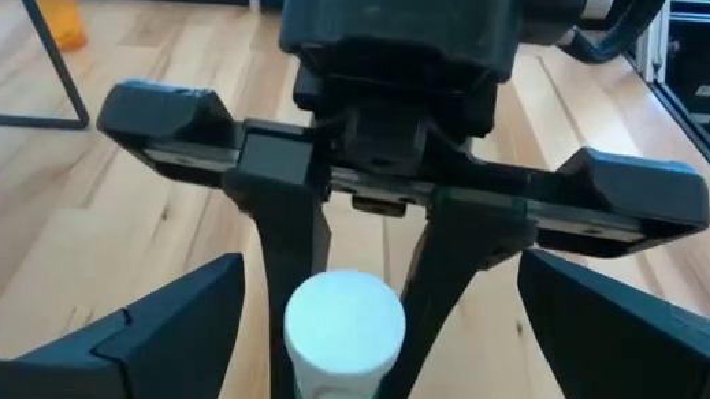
whether the spot at (660, 19) is farther from the viewer than the spot at (382, 63)
Yes or no? -> Yes.
whether the spot at (666, 223) is farther from the viewer than the spot at (640, 297)
Yes or no? -> Yes.
Depth reading at the spot at (500, 90)? Answer in a sentence. -> The spot at (500, 90) has a depth from the camera of 42.6 cm.
Determine the distance from the spot at (500, 90) to the spot at (640, 297). Answer in a sentence. -> Going straight from the spot at (500, 90) to the spot at (640, 297) covers 37.8 cm.
Compute the depth of the spot at (593, 120) in camera coordinates. Answer in a sentence. -> The depth at the spot at (593, 120) is 40.5 cm.
Let me know the depth of the spot at (504, 135). Answer in a sentence. -> From the viewpoint of this photo, the spot at (504, 135) is 37.9 cm away.
Distance between the spot at (666, 223) and the spot at (504, 135) please
Answer in a sentence. -> A straight line from the spot at (666, 223) to the spot at (504, 135) would be 26.8 cm long.
